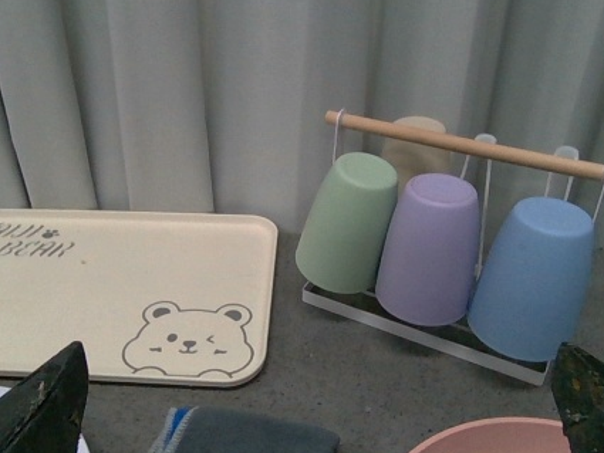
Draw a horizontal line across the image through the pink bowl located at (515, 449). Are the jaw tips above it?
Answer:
yes
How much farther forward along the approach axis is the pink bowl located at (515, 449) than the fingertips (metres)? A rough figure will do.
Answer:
0.14
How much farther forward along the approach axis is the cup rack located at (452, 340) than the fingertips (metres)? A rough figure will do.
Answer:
0.30
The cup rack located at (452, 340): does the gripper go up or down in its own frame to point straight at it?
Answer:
down
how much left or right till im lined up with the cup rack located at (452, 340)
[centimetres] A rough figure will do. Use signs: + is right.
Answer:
16
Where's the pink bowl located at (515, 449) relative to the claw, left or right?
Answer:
right
